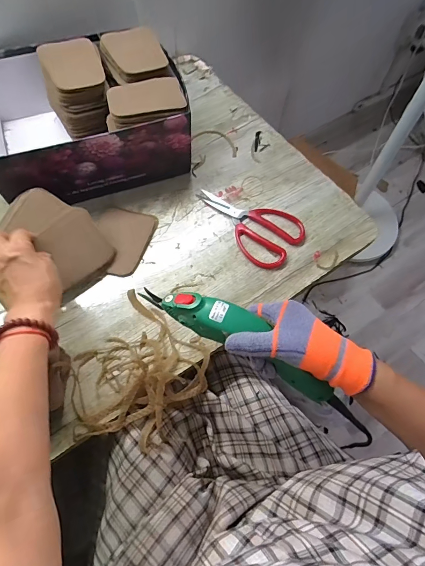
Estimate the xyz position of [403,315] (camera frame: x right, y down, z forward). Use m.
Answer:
(0.595, 0.101, 1.082)

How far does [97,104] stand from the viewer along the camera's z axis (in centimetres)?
58.2

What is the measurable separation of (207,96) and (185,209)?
310mm

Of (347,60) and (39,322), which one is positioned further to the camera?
(347,60)

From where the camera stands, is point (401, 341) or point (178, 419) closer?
point (178, 419)

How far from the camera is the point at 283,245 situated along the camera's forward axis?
1.833 ft

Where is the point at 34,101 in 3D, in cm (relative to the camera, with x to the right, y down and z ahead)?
(-35.5, -36.2, 68.9)

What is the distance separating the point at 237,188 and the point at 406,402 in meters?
0.43

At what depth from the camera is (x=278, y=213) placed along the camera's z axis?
1.917ft

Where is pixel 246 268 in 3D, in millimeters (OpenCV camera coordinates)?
(53, -22, 537)

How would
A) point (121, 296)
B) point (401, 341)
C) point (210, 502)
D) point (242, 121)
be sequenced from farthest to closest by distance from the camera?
point (401, 341) > point (242, 121) > point (121, 296) > point (210, 502)

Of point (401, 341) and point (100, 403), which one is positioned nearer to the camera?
point (100, 403)

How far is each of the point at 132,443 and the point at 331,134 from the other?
5.050ft

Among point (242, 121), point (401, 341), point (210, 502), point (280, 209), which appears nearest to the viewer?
point (210, 502)

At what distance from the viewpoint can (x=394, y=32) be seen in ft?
4.09

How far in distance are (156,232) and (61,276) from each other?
0.528ft

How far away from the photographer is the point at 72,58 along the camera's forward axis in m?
0.55

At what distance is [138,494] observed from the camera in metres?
0.40

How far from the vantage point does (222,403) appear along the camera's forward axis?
480 millimetres

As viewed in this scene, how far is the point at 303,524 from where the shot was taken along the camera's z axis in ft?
0.84

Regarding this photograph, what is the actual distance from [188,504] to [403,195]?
4.465 feet

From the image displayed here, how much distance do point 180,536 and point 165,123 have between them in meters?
0.54

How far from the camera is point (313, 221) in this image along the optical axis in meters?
0.59
